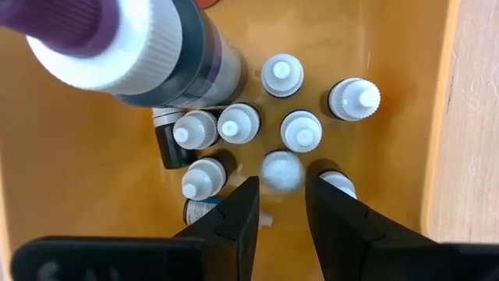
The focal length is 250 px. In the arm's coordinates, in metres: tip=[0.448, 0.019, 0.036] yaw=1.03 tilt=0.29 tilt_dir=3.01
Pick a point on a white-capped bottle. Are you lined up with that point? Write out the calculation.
White-capped bottle: pixel (281, 171)
Where the gripper would land: (275, 184)
Gap right in the picture ≈ 0.002 m
Gap up in the picture ≈ 0.006 m
Picture right, in the arm's axes = (cos(yaw), sin(yaw)) = (cos(1.03), sin(1.03)) = (0.515, 0.857)
Picture up, in the arm's axes = (-sin(yaw), cos(yaw)) = (-0.857, 0.515)
Move = gap right × picture right + gap up × picture up = 0.002 × (0.515, 0.857) + 0.006 × (-0.857, 0.515) = (-0.004, 0.005) m
Target = tip + move = (0.448, 0.019) + (-0.004, 0.005) = (0.444, 0.024) m
Length of the move = √((-0.004)² + 0.005²) = 0.006 m
Lined up (within 0.02 m)? 0.006 < 0.02, so yes
